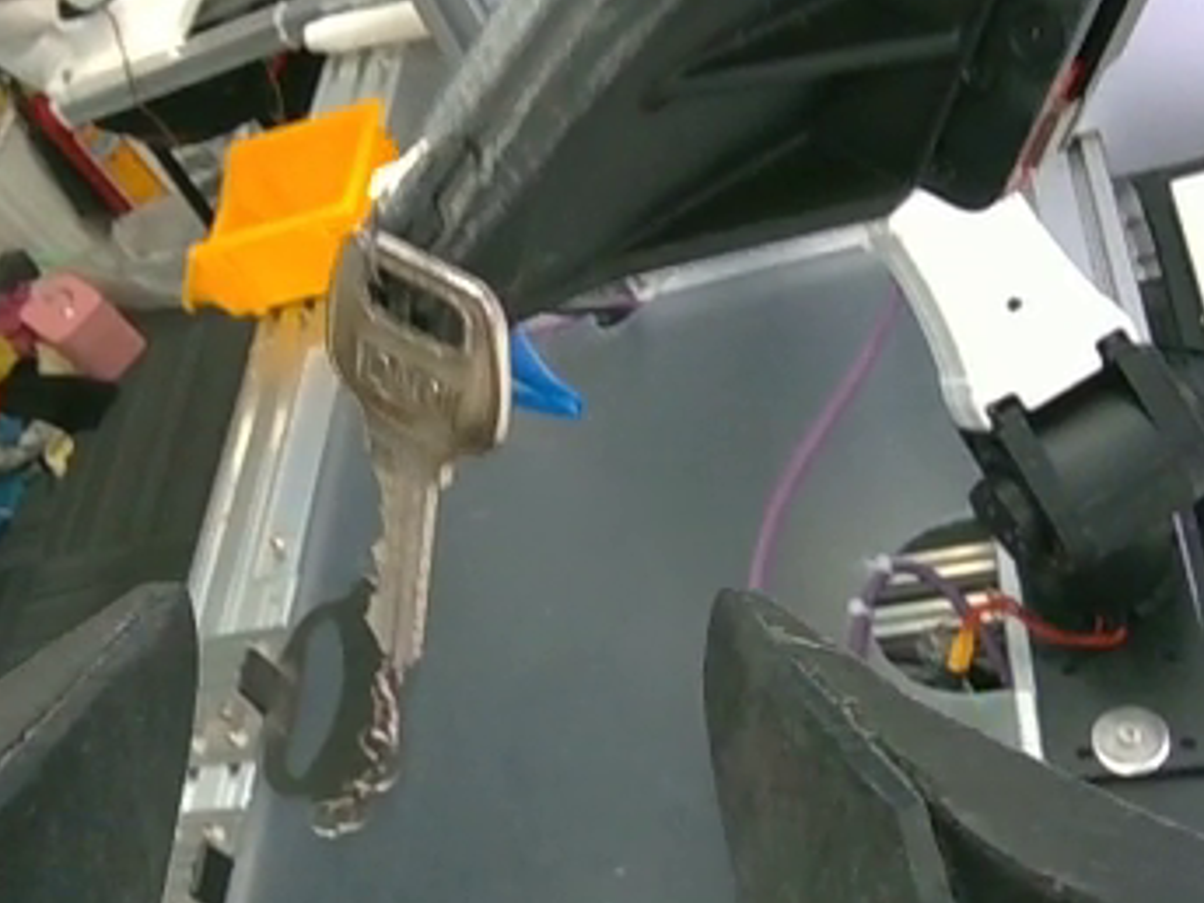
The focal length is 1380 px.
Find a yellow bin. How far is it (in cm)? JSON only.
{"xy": [292, 194], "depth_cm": 103.0}
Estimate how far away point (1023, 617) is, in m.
0.609
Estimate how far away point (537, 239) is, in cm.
15.0
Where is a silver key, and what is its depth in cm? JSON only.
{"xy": [418, 334], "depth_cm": 14.4}
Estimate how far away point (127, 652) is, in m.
0.119
